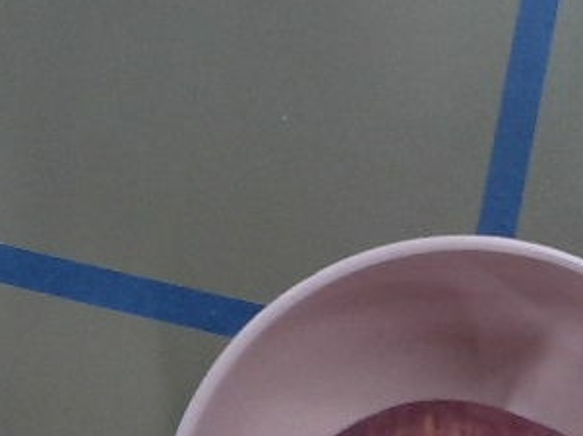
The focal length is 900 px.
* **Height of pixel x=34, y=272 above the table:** 0cm.
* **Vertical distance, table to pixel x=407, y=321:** 3cm.
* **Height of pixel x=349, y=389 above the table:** 2cm.
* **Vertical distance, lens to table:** 23cm.
